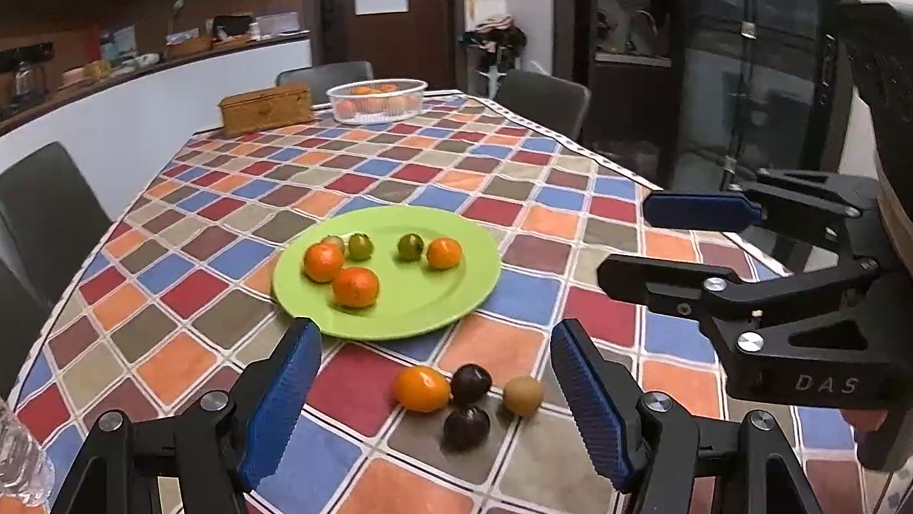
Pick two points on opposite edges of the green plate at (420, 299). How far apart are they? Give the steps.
Actual span ≈ 21.4 cm
Edge pixels: (273, 281), (500, 264)
Apparent span = √((500 - 273)² + (281 - 264)²) = 228 px
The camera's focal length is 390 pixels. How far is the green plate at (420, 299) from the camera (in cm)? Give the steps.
Depth = focal length × actual span / apparent span = 390 × 21.4 / 228 = 36.6 cm
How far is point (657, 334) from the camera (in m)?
0.290
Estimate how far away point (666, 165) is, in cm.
145.9
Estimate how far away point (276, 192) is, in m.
0.581
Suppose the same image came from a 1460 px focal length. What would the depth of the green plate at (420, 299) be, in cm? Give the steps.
Depth = focal length × actual span / apparent span = 1460 × 21.4 / 228 = 137.0 cm
